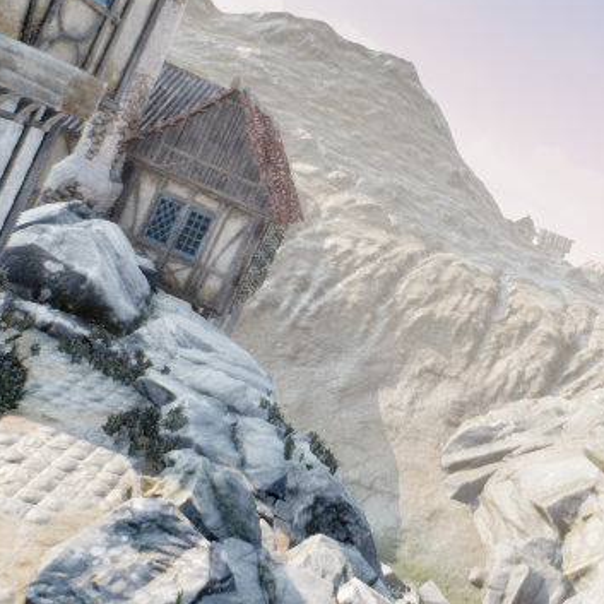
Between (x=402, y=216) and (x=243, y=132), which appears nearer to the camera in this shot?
(x=243, y=132)

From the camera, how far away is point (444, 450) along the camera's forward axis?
3469 cm

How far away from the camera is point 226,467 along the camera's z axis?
7.93 meters

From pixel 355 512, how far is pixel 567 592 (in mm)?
21053

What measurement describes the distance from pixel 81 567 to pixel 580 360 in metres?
46.5

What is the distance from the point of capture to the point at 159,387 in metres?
9.66

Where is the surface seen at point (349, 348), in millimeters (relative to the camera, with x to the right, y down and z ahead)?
(3819, 3272, 41681)

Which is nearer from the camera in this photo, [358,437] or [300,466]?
[300,466]

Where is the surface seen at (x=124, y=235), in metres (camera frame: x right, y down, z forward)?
(-4.31, -1.76, 14.53)

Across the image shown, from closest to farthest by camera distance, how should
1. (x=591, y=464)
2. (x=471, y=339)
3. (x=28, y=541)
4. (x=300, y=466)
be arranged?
1. (x=28, y=541)
2. (x=300, y=466)
3. (x=591, y=464)
4. (x=471, y=339)

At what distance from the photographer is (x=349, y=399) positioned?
122 ft

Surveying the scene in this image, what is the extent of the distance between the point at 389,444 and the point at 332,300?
44.9 ft

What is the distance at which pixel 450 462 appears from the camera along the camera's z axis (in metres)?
33.5

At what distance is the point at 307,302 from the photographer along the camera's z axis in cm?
4382

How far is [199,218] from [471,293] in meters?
40.4

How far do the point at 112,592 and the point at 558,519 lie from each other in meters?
27.5

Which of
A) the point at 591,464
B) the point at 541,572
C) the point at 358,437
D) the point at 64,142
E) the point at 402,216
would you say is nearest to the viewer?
the point at 64,142

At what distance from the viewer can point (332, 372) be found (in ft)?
128

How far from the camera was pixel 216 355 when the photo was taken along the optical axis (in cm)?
1187

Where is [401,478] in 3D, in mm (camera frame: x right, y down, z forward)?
(5796, 9709, 31887)

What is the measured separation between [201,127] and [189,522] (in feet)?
37.6

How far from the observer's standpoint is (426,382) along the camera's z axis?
4049cm

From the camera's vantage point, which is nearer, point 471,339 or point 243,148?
point 243,148
